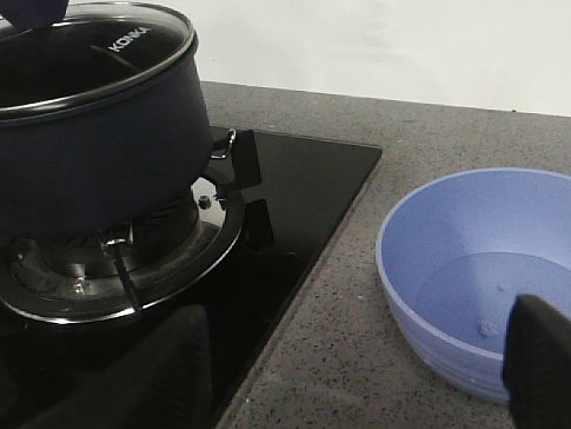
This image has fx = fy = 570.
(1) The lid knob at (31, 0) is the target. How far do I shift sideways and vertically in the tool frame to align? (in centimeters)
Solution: 19.0 cm left, 5.3 cm up.
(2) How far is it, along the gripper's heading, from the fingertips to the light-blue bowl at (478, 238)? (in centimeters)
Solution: Approximately 23.8 cm.
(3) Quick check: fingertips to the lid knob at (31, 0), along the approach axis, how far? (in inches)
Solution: Approximately 10.3 in.
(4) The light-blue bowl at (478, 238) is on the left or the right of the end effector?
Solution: Right.
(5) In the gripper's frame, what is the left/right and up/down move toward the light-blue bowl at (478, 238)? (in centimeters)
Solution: 7.9 cm right, 9.2 cm down.
